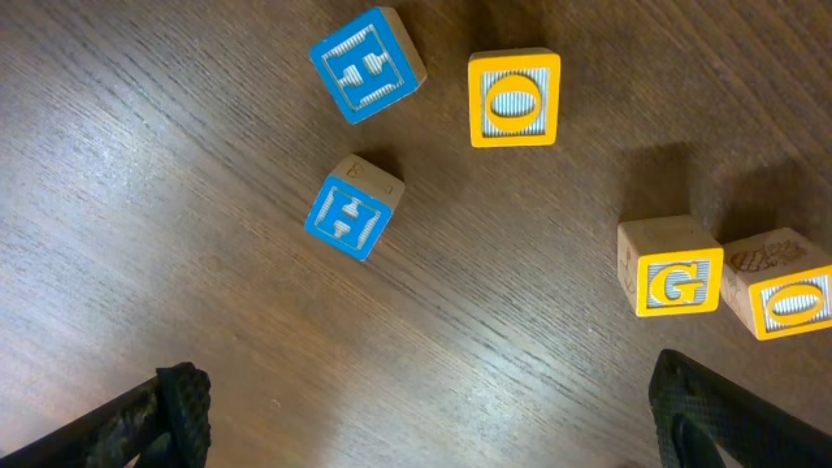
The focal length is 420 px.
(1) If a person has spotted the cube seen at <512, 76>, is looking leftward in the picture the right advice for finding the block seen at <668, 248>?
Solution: no
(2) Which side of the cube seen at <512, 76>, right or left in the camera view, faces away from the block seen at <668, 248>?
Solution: left
